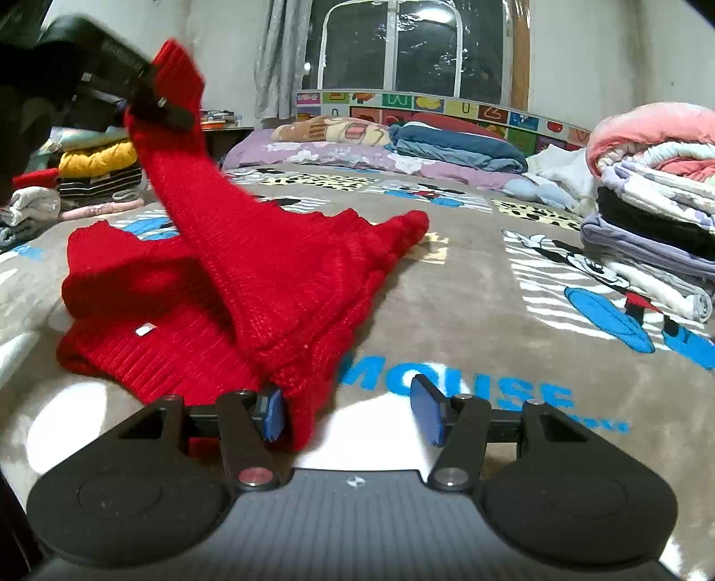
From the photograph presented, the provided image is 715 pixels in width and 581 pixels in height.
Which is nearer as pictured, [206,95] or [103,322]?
[103,322]

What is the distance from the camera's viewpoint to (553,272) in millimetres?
348

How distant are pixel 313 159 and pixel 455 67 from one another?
0.97m

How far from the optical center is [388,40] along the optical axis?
1.44 m

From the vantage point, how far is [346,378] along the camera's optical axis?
6.94 inches

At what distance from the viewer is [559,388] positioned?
16.7cm

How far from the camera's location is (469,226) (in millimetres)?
504

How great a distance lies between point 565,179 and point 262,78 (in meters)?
1.67

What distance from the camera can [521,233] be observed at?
50.9 cm

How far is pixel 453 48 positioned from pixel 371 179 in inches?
46.28

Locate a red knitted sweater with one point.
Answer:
(277, 277)

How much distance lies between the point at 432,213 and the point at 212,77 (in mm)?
2155

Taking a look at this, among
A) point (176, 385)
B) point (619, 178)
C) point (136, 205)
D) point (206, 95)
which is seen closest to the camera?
point (176, 385)

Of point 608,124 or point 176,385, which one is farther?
point 608,124

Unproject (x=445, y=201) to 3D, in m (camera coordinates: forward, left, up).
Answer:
(0.709, -0.206, 0.227)

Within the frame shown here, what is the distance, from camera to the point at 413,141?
1.24 meters

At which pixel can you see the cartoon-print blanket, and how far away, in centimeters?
(469,291), 28.3 centimeters

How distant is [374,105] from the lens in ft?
5.23

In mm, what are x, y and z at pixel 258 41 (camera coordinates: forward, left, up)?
(1516, 591, 1604)
